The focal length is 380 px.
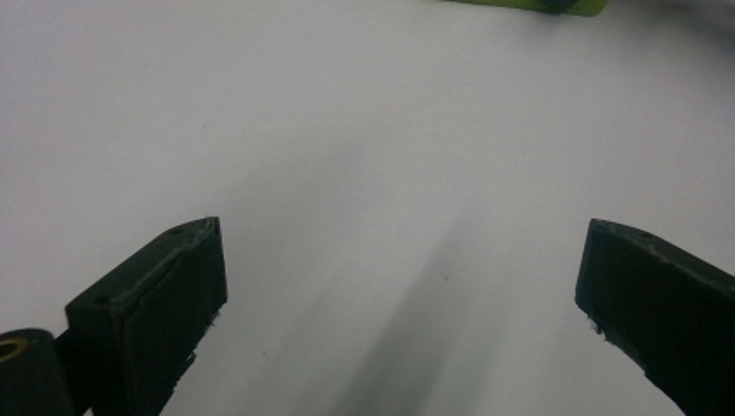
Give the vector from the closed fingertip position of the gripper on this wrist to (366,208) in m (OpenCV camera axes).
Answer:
(-0.010, -0.007, 0.049)

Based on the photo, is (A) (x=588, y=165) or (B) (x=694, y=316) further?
(A) (x=588, y=165)

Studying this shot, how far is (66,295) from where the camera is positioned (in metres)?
0.13

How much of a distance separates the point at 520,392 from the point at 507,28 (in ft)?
0.70

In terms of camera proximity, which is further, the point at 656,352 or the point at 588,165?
the point at 588,165

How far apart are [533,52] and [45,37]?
10.61 inches

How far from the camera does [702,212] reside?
18.5 centimetres

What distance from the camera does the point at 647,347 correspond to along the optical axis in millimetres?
72

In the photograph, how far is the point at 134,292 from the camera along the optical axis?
0.197ft

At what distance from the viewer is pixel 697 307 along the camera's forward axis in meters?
0.06

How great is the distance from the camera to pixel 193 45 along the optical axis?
0.655 feet

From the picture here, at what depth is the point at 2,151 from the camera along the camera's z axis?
0.511ft

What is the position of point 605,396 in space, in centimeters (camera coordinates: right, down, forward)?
(8.8, 6.9, 13.7)

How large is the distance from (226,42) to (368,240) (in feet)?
0.45

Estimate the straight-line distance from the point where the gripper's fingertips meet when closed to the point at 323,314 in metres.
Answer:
0.05

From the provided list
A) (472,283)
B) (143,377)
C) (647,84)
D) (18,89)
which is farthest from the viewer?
(647,84)

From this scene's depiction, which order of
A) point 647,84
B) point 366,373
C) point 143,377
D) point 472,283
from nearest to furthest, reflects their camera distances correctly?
point 143,377, point 366,373, point 472,283, point 647,84

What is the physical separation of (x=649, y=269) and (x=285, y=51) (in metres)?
0.19

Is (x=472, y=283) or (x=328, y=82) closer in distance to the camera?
(x=472, y=283)

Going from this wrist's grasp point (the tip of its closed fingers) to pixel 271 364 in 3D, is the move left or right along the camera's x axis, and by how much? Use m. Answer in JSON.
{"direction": "left", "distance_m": 0.043}

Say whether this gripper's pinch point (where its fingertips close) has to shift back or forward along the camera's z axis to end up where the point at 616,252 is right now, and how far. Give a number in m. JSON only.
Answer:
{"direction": "back", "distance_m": 0.034}

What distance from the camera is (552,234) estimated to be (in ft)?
0.55

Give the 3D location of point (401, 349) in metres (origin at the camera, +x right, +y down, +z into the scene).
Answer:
(0.012, 0.051, 0.136)

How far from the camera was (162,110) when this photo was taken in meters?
0.18

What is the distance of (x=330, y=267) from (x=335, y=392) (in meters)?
0.04

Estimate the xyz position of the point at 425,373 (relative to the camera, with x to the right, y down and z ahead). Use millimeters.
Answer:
(21, 59, 133)

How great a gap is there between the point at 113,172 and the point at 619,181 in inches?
9.30
